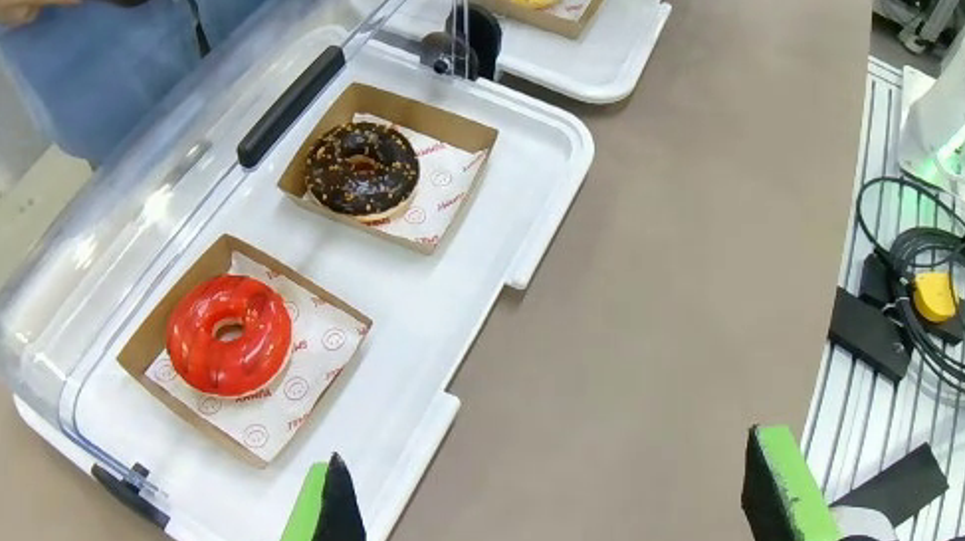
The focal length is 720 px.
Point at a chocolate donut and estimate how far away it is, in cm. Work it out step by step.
Pixel: (361, 167)
Edge pixels: (308, 170), (419, 170)
Size in the image = 419 - 308 = 111 px
True size ≈ 9.0 cm
Distance from the camera = focal length × true size / size in the image = 720 × 9.0 / 111 = 58.4 cm
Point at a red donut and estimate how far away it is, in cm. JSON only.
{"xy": [230, 331], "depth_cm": 49.3}
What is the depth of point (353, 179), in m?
0.56
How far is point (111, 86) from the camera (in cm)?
59.0
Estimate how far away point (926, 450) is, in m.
0.64
